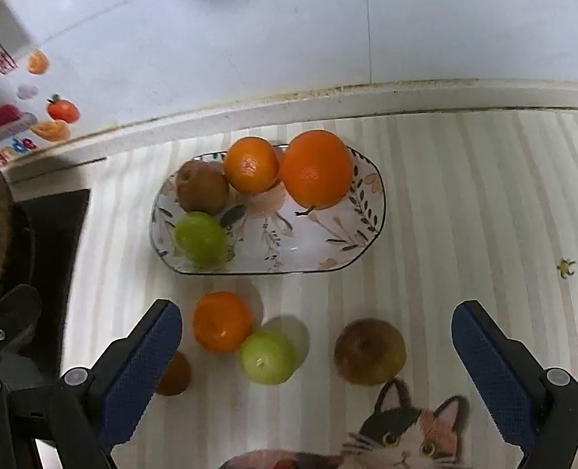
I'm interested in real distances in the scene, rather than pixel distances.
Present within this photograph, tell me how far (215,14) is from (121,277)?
13.35 inches

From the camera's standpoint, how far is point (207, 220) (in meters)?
0.358

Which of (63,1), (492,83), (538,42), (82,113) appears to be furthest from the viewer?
(82,113)

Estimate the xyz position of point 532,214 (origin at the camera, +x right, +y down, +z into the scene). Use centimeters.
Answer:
(28.5, -1.9, 33.6)

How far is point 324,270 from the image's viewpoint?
34.2cm

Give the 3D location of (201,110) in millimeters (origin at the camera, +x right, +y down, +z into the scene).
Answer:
(-122, -166, 443)

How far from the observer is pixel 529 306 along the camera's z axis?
302 mm

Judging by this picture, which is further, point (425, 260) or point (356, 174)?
point (356, 174)

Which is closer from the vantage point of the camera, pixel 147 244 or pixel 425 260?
pixel 425 260

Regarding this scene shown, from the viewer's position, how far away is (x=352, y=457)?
0.945 feet

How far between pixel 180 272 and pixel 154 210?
95mm

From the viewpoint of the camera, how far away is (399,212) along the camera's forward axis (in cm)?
37.5

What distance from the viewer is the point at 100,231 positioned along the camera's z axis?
0.457 metres

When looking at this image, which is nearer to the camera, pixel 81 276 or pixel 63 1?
pixel 63 1

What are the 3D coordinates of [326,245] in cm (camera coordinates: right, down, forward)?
(4.0, 1.2, 37.0)

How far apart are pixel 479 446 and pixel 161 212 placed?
1.473 feet

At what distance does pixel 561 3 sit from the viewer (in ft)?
0.764

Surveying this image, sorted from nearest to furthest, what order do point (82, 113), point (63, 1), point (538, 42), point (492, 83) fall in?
point (63, 1), point (538, 42), point (492, 83), point (82, 113)

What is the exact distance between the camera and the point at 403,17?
30.1 cm

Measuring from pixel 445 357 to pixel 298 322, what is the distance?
0.511 feet

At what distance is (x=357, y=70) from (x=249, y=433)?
1.404 ft

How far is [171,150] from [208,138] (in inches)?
2.37

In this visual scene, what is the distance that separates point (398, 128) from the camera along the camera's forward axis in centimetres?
41.6
